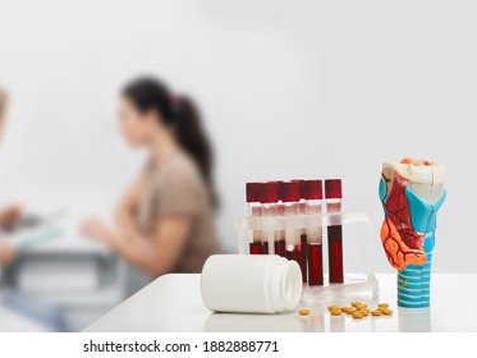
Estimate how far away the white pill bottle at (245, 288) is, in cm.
149.8
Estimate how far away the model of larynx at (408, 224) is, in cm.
149.7
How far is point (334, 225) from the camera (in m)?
1.575
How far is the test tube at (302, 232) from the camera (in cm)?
156.0
